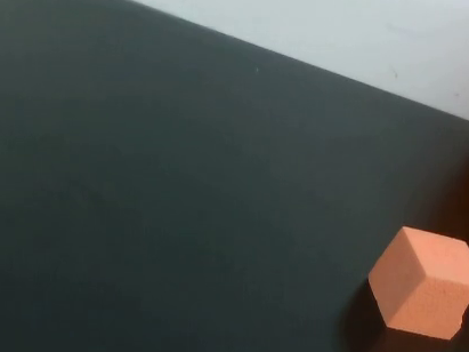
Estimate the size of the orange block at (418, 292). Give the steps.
True size ≈ 5.9 cm
Endpoints: (388, 328), (462, 241)
Apparent size = sqrt((462 - 388)^2 + (328 - 241)^2) = 114 px
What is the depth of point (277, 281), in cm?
34.2
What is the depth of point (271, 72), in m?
0.539
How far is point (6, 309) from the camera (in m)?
0.275
